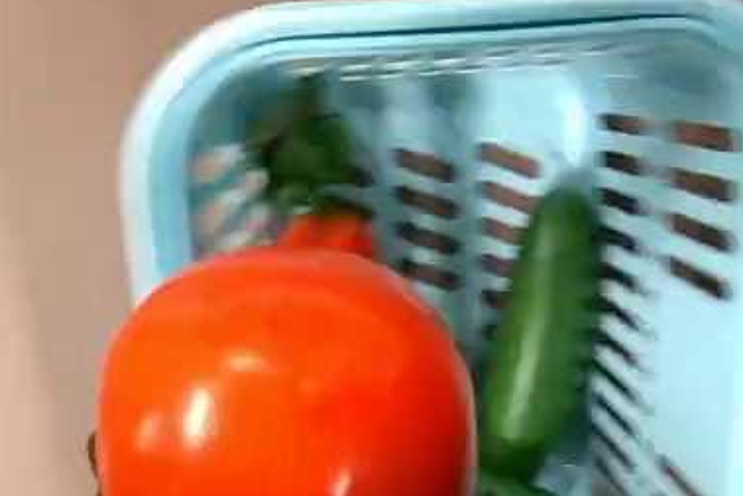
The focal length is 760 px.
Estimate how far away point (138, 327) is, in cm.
12.1
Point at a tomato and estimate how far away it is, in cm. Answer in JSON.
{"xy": [285, 471], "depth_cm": 10.9}
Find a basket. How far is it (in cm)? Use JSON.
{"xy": [498, 14], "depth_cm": 20.5}
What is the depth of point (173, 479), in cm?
11.1
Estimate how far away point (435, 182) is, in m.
0.367
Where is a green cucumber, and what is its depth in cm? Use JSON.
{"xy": [541, 327], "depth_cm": 34.0}
